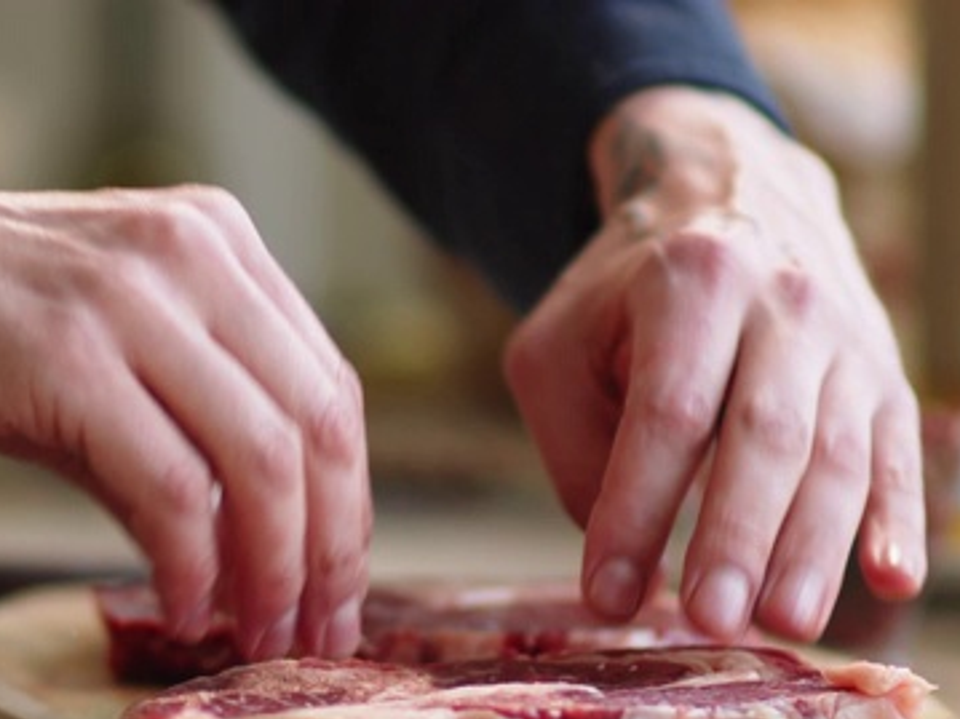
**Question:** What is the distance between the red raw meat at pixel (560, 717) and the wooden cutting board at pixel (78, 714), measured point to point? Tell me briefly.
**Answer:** It comes to 0.188 m.

